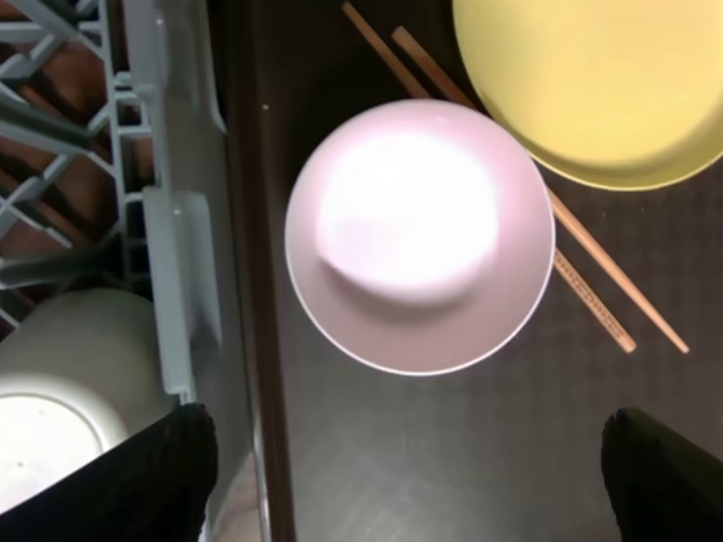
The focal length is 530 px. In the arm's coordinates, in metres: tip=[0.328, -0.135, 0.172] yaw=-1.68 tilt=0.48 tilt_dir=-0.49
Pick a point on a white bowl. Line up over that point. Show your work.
White bowl: pixel (420, 226)
Going straight down, the gripper lands at: (340, 323)
Offset right in the picture ≈ 0.043 m
Offset up in the picture ≈ 0.045 m
Picture right, in the arm's axes = (cos(yaw), sin(yaw)) = (cos(-1.68), sin(-1.68)) = (-0.109, -0.994)
Picture up, in the arm's axes = (-sin(yaw), cos(yaw)) = (0.994, -0.109)
Move = offset right × picture right + offset up × picture up = 0.043 × (-0.109, -0.994) + 0.045 × (0.994, -0.109) = (0.040, -0.048) m
Goal = tip + move = (0.328, -0.135) + (0.040, -0.048) = (0.368, -0.183) m
Length of the move = √(0.040² + (-0.048)²) = 0.062 m
Lined up already (within 0.02 m)? 0.062 ≥ 0.02, so no
